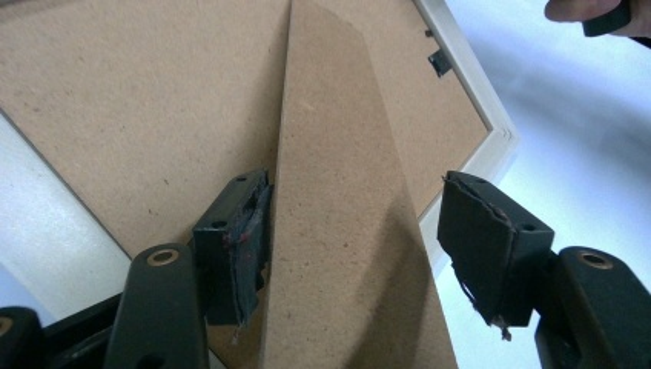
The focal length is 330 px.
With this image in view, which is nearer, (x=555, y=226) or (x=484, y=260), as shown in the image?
(x=484, y=260)

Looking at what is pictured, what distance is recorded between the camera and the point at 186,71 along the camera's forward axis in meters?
0.14

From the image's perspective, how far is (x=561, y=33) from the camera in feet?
1.21

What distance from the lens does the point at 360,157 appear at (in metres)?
0.11

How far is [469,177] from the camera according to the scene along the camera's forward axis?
9.4 centimetres

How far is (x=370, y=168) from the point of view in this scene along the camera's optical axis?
0.11 meters

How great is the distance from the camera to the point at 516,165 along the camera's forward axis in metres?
0.24

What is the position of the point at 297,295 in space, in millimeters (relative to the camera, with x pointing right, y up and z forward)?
(-6, -24, 73)

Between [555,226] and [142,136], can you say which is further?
[555,226]

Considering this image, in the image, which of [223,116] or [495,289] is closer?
[495,289]

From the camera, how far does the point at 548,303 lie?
67mm

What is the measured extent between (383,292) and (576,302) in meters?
0.04

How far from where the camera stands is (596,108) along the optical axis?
0.30 meters

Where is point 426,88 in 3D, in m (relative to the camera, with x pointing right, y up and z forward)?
(0.062, 0.060, 0.207)

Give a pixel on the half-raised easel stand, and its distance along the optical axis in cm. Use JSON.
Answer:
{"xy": [346, 231], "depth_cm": 8.8}

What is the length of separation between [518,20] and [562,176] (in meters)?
0.21

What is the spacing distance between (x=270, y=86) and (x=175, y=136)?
49mm

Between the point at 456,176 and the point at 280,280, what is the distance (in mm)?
57
